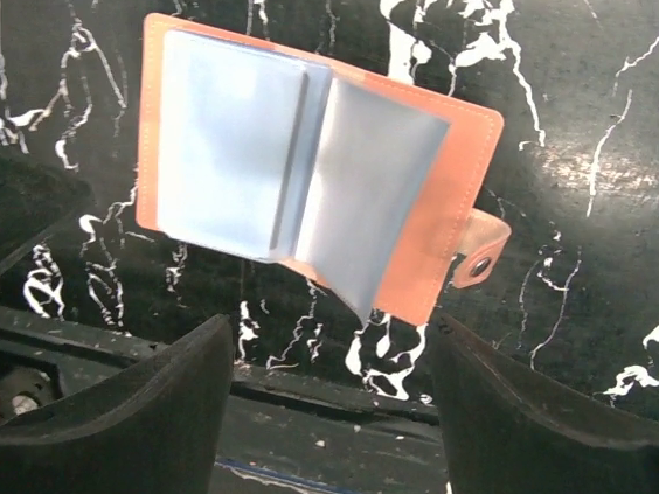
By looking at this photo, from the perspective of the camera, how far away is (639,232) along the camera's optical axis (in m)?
0.22

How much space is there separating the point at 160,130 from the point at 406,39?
119 millimetres

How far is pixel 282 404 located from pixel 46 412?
25.1 cm

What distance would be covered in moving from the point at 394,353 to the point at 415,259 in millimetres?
73

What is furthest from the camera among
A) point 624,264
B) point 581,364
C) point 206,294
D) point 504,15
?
point 206,294

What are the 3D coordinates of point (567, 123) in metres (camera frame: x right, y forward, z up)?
(0.099, 0.209, 0.051)

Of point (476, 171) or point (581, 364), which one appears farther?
point (581, 364)

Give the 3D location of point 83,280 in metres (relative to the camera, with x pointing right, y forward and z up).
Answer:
(-0.147, 0.304, -0.020)

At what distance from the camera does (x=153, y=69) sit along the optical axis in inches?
8.90

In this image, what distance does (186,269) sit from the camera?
0.28m

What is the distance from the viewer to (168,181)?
0.803ft

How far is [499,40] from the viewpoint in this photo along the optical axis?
0.20 m

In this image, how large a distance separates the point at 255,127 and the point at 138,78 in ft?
0.22

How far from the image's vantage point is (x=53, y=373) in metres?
0.35

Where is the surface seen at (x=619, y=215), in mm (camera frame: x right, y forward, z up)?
(128, 220, 14)

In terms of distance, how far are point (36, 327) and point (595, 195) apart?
337mm

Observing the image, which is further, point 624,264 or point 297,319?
point 297,319

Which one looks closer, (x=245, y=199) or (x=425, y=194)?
(x=425, y=194)

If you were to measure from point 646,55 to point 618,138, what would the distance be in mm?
32

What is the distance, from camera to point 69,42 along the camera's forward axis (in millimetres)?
240

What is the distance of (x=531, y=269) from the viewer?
240mm

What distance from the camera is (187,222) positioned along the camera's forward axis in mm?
249

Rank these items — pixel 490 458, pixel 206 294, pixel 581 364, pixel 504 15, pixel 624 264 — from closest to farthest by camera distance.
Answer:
pixel 490 458 → pixel 504 15 → pixel 624 264 → pixel 581 364 → pixel 206 294
